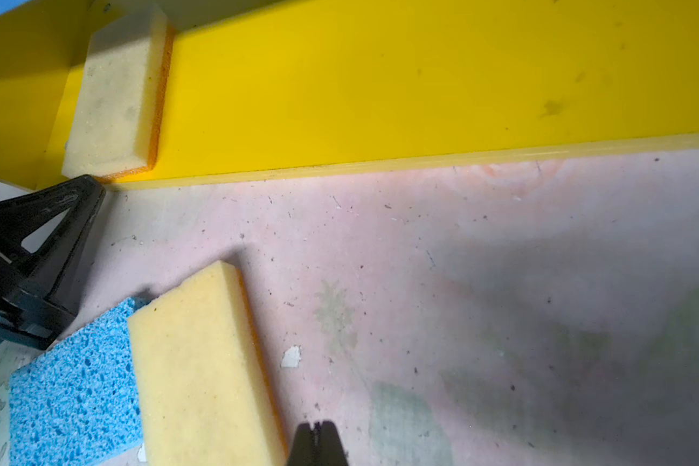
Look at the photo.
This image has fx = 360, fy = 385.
If I'm looking through this camera, how far away is the orange-backed sponge @ 114,133?
A) 12.9 centimetres
B) 24.2 centimetres
Answer:
B
Estimate the physical length of the orange-backed sponge @ 114,133 from the picture.
A) 11.7 centimetres
B) 19.4 centimetres
C) 32.3 centimetres
D) 53.5 centimetres
Answer:
A
